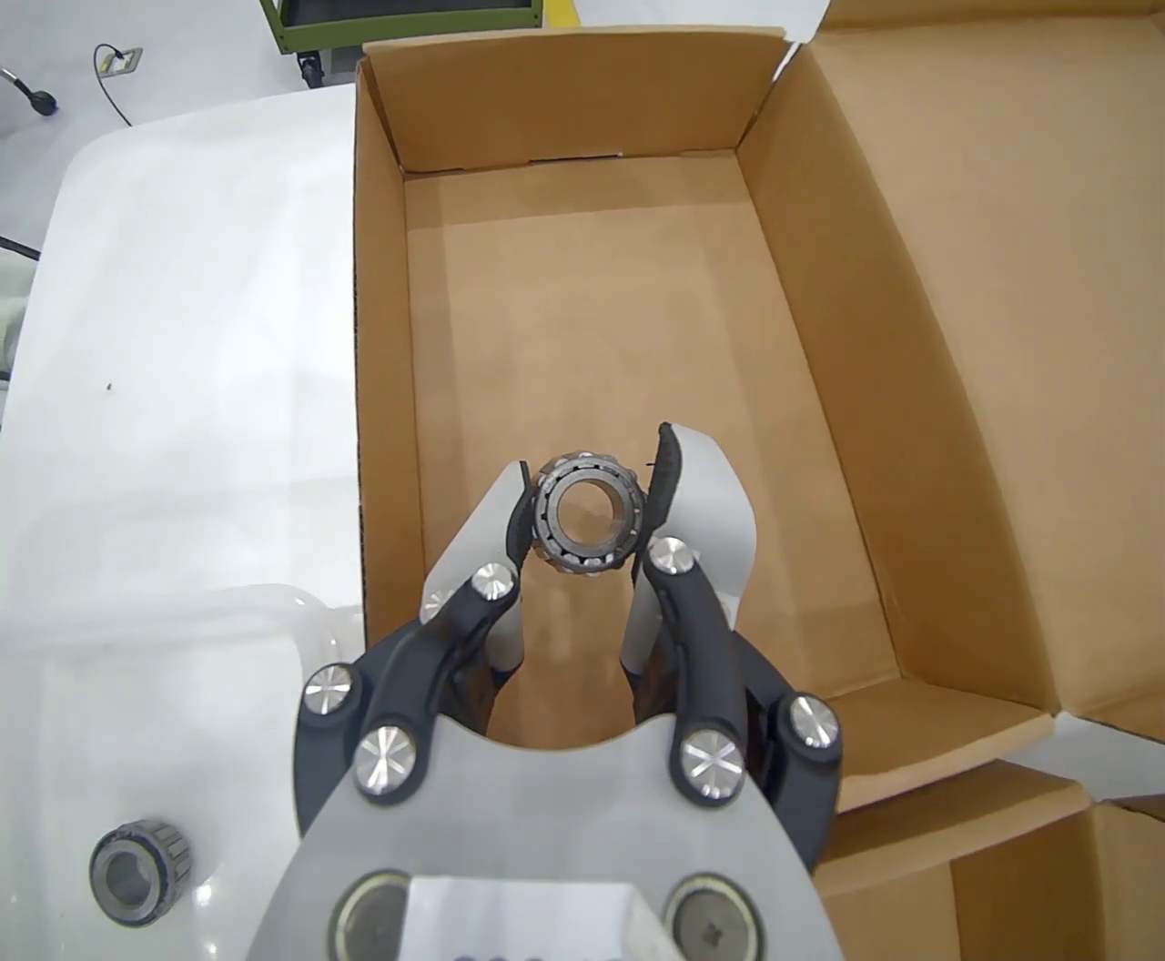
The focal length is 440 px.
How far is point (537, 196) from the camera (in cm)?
24.1
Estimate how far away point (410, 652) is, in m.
0.073
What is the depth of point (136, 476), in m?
0.201
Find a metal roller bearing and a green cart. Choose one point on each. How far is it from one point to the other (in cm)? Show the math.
Metal roller bearing: at (564, 471), depth ≈ 12.1 cm
Green cart: at (305, 28), depth ≈ 93.8 cm
Offset in the image plane ≈ 118.5 cm
Depth offset = 93.8 - 12.1 = 81.7 cm
Straight-line distance = √(offset in the image plane² + depth offset²) = √(118.5² + 81.7²) = 143.9 cm
